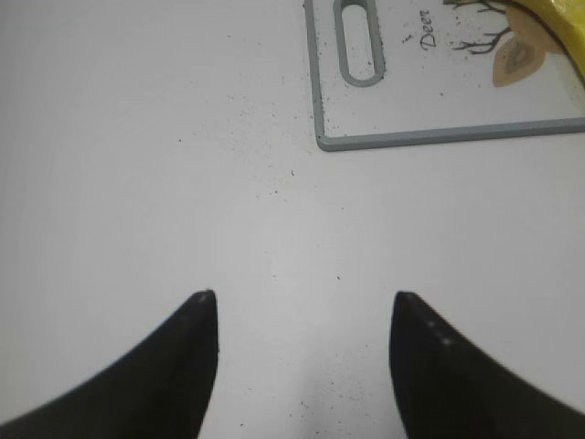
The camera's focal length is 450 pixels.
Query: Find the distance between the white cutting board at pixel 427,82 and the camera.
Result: ~40.4 cm.
